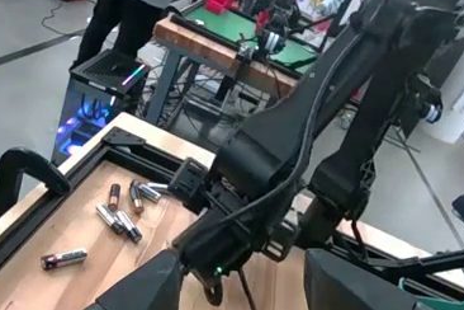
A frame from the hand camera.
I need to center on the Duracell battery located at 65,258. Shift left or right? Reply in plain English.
The lateral correction needed for the Duracell battery located at 65,258 is to the left.
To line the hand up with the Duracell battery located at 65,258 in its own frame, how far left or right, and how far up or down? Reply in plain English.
The sideways and vertical offset from the gripper's axis to the Duracell battery located at 65,258 is 17.2 cm left and 16.3 cm down.
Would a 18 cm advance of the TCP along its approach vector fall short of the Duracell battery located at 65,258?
Yep.
